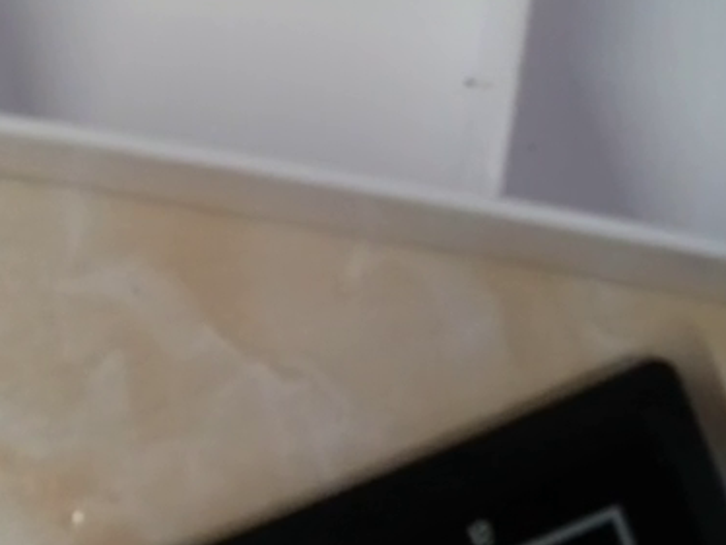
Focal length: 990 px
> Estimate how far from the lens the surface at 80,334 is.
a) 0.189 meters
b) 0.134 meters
b
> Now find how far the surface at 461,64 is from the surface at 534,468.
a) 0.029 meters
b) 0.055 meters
b
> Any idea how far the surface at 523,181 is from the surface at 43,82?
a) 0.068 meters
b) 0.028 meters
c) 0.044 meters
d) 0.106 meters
a
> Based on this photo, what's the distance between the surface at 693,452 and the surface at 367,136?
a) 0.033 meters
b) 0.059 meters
b
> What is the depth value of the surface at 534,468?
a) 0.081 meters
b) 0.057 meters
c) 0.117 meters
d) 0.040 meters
c
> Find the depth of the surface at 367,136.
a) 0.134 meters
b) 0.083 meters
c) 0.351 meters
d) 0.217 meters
a
